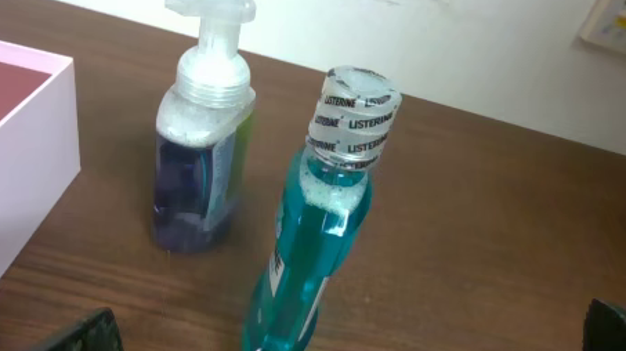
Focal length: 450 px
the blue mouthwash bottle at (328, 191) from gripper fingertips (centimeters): 9.4
